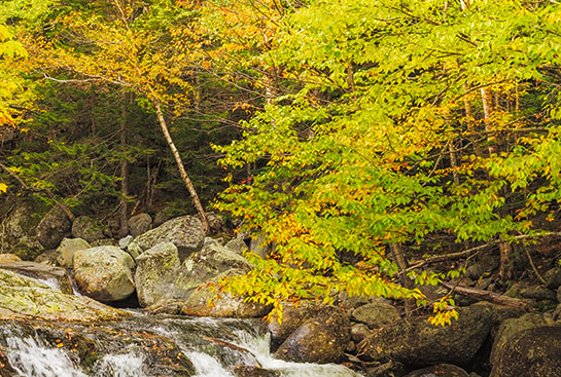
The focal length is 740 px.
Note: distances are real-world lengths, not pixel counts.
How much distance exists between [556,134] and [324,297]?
3.62 metres

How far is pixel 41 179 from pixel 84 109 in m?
2.81

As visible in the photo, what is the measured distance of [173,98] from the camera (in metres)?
20.8

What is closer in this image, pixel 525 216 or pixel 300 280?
pixel 300 280

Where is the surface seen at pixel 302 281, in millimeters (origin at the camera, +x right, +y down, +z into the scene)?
(278, 1270, 10081)

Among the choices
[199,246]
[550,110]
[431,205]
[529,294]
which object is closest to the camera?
[550,110]

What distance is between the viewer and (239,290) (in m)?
10.4

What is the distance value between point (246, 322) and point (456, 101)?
7.82 metres

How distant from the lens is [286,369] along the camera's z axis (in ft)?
43.9

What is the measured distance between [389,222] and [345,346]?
509cm

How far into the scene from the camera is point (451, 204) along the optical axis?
11870mm

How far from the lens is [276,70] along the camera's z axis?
684 inches

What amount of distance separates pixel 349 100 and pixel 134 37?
8491 millimetres

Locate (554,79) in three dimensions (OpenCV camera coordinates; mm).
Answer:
(3752, -1506, 10437)

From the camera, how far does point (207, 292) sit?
16510 millimetres

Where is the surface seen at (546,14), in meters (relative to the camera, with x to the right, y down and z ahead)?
(2.60, -1.72, 7.46)

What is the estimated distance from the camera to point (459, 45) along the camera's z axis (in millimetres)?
7809

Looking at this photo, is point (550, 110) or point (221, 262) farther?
point (221, 262)

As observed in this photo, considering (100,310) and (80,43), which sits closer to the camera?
(100,310)

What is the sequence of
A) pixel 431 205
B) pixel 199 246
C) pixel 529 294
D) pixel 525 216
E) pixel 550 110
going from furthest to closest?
pixel 199 246
pixel 529 294
pixel 525 216
pixel 431 205
pixel 550 110

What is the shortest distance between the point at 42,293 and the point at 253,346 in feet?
15.1

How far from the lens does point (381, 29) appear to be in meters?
10.5

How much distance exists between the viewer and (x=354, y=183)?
10690mm
